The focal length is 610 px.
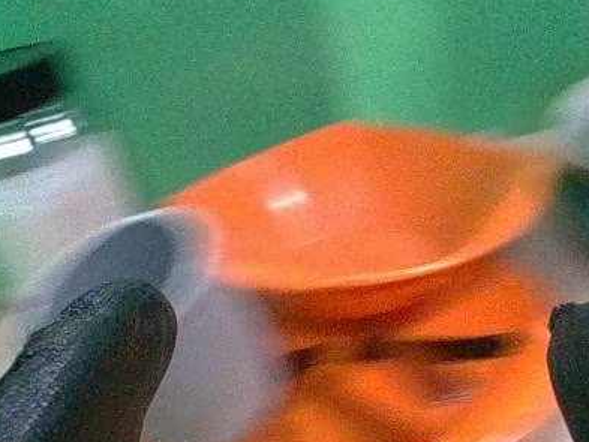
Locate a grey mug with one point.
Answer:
(218, 372)

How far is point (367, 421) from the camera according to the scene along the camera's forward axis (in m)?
0.265

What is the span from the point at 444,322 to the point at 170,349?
0.223 meters

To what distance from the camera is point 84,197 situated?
39.2 centimetres

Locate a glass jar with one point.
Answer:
(21, 173)

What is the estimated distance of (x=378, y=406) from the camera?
270mm

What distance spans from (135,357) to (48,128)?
0.320m

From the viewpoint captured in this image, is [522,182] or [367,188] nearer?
[522,182]

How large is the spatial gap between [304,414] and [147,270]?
0.315 feet

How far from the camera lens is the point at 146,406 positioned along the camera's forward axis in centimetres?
9.3

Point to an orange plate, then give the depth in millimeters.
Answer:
(394, 429), 257 millimeters

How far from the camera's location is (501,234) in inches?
10.99

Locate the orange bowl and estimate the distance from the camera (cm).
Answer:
[373, 218], 38.4 cm

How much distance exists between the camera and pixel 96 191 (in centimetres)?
39.8

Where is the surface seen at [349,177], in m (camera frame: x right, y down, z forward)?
(0.035, -0.027, 0.396)

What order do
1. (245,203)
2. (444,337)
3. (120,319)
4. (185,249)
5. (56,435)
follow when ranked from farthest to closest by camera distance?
(245,203), (444,337), (185,249), (120,319), (56,435)

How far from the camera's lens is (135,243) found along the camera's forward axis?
251mm

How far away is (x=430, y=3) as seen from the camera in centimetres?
43.5

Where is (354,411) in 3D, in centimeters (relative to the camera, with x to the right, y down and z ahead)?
(2.7, 8.6, 27.1)

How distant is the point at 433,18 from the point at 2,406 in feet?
1.405

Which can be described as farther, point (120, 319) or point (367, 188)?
point (367, 188)
